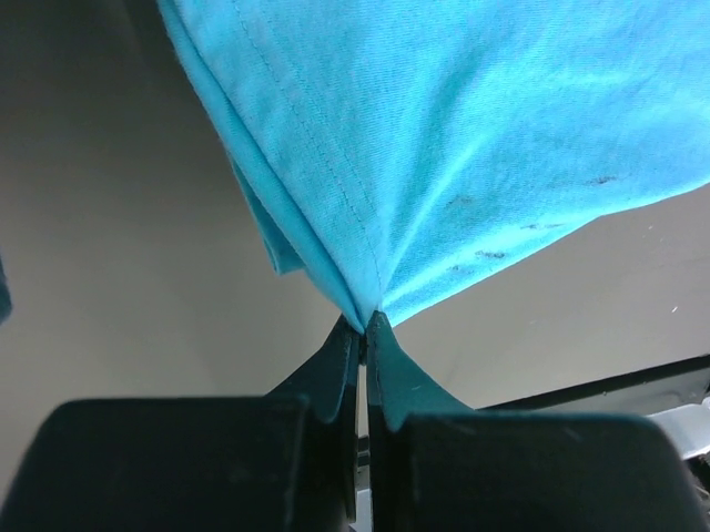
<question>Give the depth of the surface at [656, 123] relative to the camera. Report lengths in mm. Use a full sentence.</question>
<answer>Relative to the camera, the surface at [656, 123] sits at a depth of 172 millimetres.</answer>
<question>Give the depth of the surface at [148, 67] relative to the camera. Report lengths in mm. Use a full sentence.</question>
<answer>Relative to the camera, the surface at [148, 67] sits at a depth of 120 millimetres.</answer>
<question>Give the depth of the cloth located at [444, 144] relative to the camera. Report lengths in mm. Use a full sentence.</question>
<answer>Relative to the camera, the cloth located at [444, 144] sits at a depth of 149 millimetres.</answer>
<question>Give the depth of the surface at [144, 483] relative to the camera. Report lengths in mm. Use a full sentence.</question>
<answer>Relative to the camera, the surface at [144, 483] sits at a depth of 31 millimetres.</answer>
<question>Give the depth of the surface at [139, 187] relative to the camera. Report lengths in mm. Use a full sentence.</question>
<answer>Relative to the camera, the surface at [139, 187] sits at a depth of 148 millimetres.</answer>
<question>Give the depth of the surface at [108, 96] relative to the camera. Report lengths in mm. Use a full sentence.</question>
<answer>Relative to the camera, the surface at [108, 96] sits at a depth of 123 millimetres.</answer>
